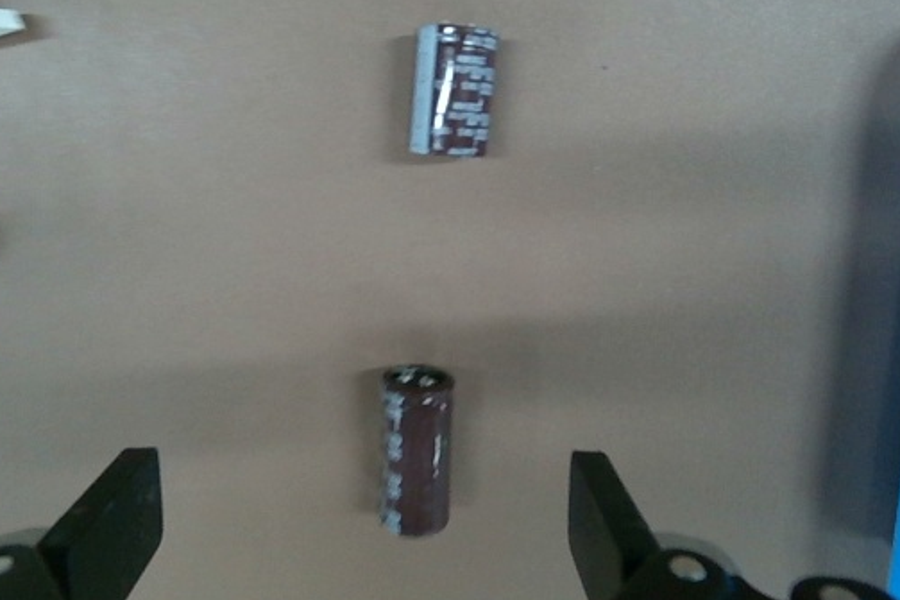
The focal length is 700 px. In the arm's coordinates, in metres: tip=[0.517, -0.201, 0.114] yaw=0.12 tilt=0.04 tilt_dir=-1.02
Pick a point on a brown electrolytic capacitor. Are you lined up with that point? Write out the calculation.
Brown electrolytic capacitor: at (416, 389)
Spot straight below the gripper: (379, 339)
Offset right in the image: about 0.015 m
Offset up in the image: about -0.013 m
Image right, in the arm's axes = (cos(yaw), sin(yaw)) = (cos(0.12), sin(0.12)) = (0.993, 0.120)
Image up, in the arm's axes = (-sin(yaw), cos(yaw)) = (-0.120, 0.993)
Move = offset right * image right + offset up * image up = 0.015 * (0.993, 0.120) + (-0.013) * (-0.120, 0.993) = (0.016, -0.011) m
Goal = tip + move = (0.517, -0.201) + (0.016, -0.011) = (0.533, -0.212) m
Distance to move = sqrt(0.016^2 + (-0.011)^2) = 0.019 m
Lined up (within 0.02 m)? 0.019 < 0.02, so yes
